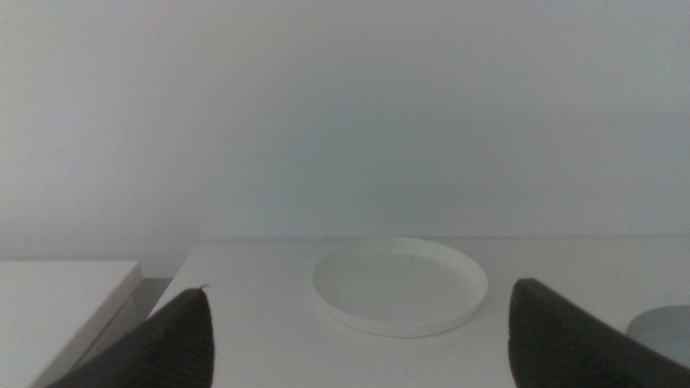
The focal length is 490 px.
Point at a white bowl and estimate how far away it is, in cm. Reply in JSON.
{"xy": [400, 286], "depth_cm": 53.6}
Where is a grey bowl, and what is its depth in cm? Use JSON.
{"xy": [668, 327], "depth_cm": 45.8}
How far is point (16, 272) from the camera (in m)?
0.582
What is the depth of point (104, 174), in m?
0.632
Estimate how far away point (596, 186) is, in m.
0.633
